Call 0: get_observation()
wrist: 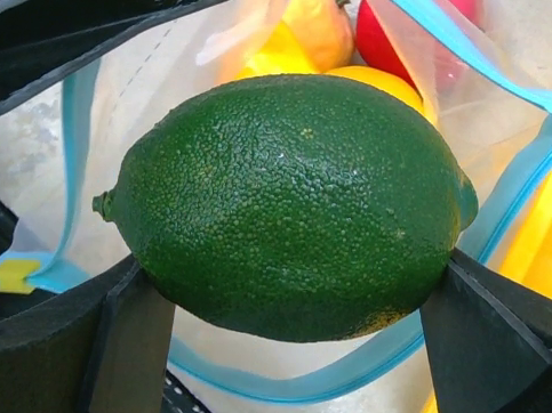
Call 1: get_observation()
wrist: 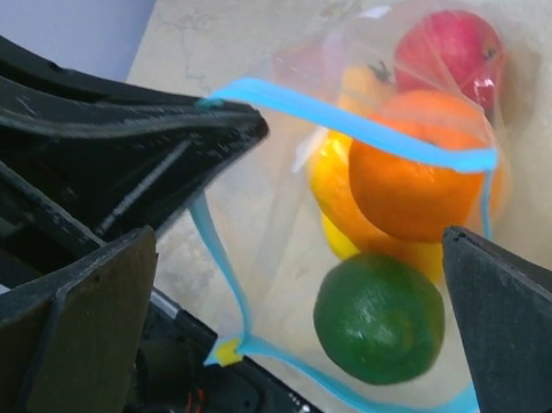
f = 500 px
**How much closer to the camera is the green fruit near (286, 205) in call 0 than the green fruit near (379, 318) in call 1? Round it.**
13 cm

